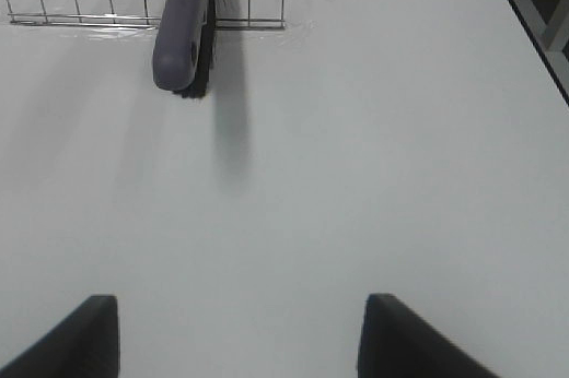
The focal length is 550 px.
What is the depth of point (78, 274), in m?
0.405
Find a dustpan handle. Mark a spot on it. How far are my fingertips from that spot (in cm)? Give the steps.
Where the fingertips would meet: pixel (240, 334), depth ≈ 12.0 cm
Dustpan handle: pixel (175, 56), depth ≈ 34.9 cm
Forward = object depth - fingertip depth = 34.9 - 12.0 = 22.9 cm
Right of the fingertips ≈ -4.1 cm
Down from the fingertips ≈ -11.8 cm
Straight-line distance = sqrt(forward^2 + right^2 + down^2) = sqrt(22.9^2 + (-4.1)^2 + (-11.8)^2) = 26.1 cm
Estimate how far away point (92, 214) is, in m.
0.438
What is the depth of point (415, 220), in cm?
44.0
